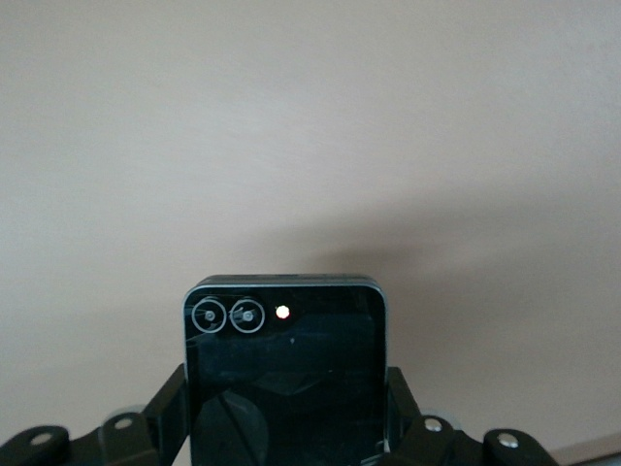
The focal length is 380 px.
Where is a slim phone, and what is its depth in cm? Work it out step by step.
Location: (285, 349)
Edges: (185, 370), (385, 370)
Size in the image = 385 − 185 = 200 px
Real size ≈ 7.4 cm
Depth = focal length × real size ÷ size in the image = 380 × 7.4 ÷ 200 = 14.1 cm
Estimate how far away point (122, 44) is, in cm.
26.1
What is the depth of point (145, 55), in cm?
26.2
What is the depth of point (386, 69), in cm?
26.1
